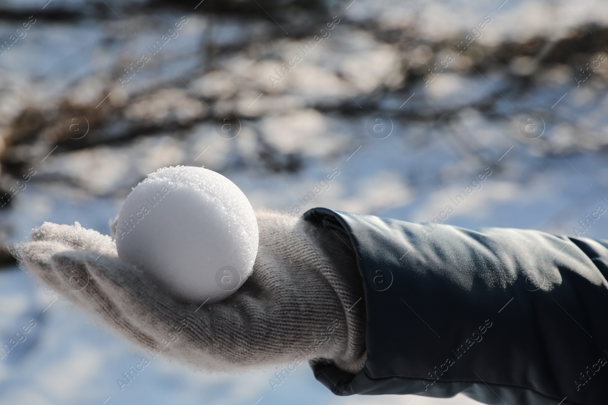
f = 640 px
Operator: What's the camera depth reading for the round snowball at (189, 232)? [centimetres]
Robot: 35.2 centimeters
Operator: Depth reading at the gray knitted mitten at (231, 325)? [centimetres]
Robot: 34.8 centimeters
Operator: Does the surface at (219, 328) sit beyond the 60 centimeters mark from the camera? Answer yes or no.
Robot: no
Operator: the depth at the surface at (452, 303)? [centimetres]
Robot: 36.8 centimeters
Operator: The gray knitted mitten at (231, 325) is how far from the surface at (452, 303)? [centimetres]
Robot: 12.7 centimeters
